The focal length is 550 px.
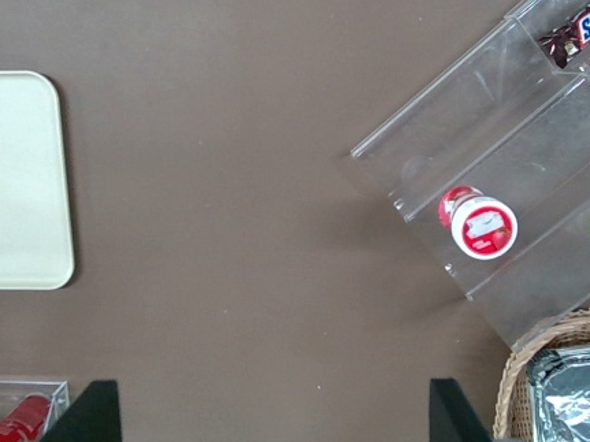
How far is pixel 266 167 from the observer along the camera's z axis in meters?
0.621

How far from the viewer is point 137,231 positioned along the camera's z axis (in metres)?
0.650

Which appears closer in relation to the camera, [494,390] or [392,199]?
[392,199]

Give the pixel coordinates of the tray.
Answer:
(18,173)

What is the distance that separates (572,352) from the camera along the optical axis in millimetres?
574

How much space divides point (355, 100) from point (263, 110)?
0.103 m

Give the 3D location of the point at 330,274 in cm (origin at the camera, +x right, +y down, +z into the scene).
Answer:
(4.2, 6.3, 64.6)

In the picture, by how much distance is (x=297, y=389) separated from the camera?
68.9cm

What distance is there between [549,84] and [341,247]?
0.291 metres

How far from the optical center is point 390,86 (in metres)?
0.588

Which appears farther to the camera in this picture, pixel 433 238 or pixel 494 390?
pixel 494 390

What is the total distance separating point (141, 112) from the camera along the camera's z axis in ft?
2.019

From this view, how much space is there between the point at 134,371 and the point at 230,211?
0.799ft

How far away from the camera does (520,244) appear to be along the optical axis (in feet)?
1.945

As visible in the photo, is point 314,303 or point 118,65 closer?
point 118,65

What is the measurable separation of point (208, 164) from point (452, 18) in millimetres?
312

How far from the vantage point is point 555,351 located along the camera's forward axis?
58.5 centimetres

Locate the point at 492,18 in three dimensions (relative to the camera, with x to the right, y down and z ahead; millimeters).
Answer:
(209, -215, 563)
